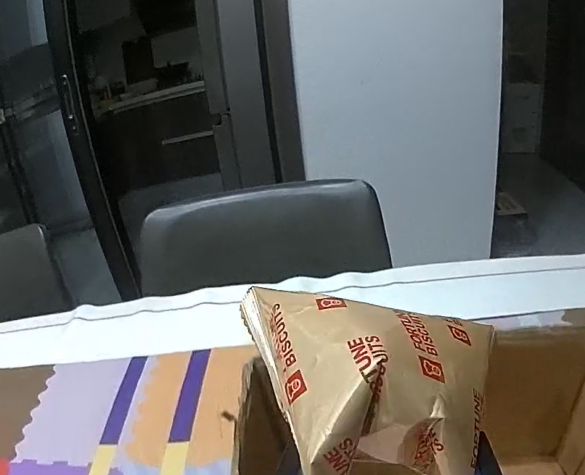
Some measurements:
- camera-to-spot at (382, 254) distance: 626 mm.
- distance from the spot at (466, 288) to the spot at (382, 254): 134 mm.
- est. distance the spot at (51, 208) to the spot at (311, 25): 1166 mm.
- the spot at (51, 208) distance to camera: 1591 mm.
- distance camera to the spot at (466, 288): 539 mm.
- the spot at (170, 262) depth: 661 mm.
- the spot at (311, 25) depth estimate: 1136 mm.
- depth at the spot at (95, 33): 3146 mm.
